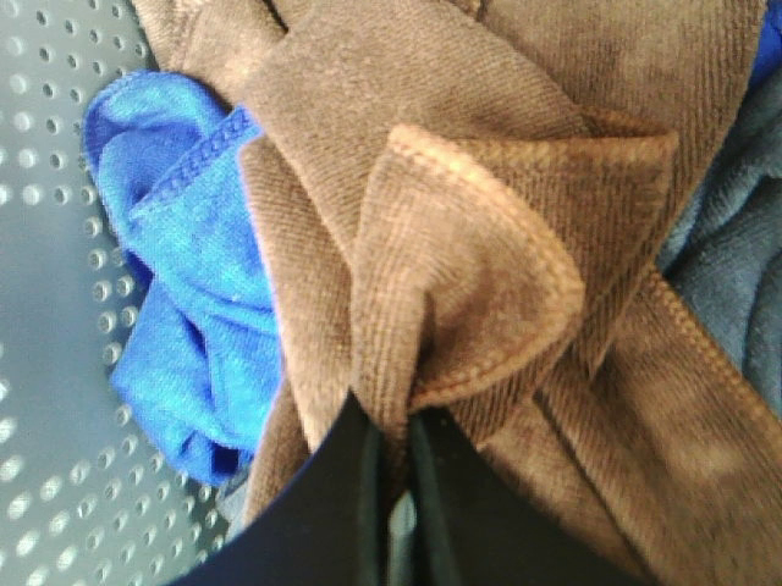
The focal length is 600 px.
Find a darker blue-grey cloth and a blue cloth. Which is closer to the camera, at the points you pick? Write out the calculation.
Darker blue-grey cloth: pixel (733, 269), depth ≈ 14.9 cm
Blue cloth: pixel (183, 307), depth ≈ 18.4 cm
Compare the depths: 14.9 < 18.4
Closer: darker blue-grey cloth
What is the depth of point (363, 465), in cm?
8.3
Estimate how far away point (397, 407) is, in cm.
9.5
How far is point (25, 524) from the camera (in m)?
0.158
